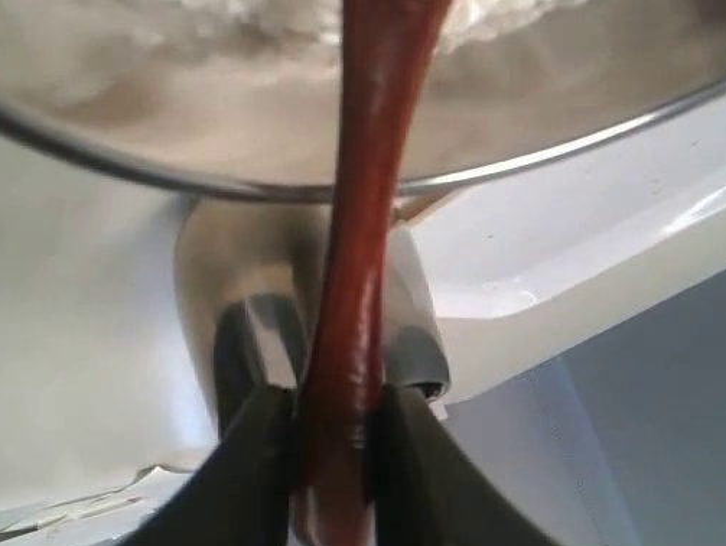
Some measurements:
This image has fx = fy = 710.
Operator: how far away is the clamped spoon at (365, 191) from the camera in this shot
Give it in meters. Tell me briefly.
Robot: About 0.092 m from the camera.
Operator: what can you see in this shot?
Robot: A long glossy handle held between dark gripper fingers, a round metal-rimmed pan or bowl with pale lumpy stuff in it, and a metal bracket-like part with dark sections below the rim.
Operator: Which is at a greater distance from the camera, the surface at (588, 36) or the surface at (130, 317)? Tell me briefly.
Robot: The surface at (130, 317) lies farther out.
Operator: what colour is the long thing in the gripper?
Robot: It's reddish-brown.
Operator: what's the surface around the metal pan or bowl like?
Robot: It's a glossy white or cream surface with a raised edge on the right, and a plain blue-grey area beyond it.
Operator: how far is the surface at (344, 431) from the clamped spoon at (365, 191) in real life
Give it in meters. Tell me briefly.
Robot: About 0.038 m apart.
Operator: Which sits further from the lens, the surface at (344, 431) or the surface at (435, 296)? Tell me briefly.
Robot: It would be the surface at (435, 296).
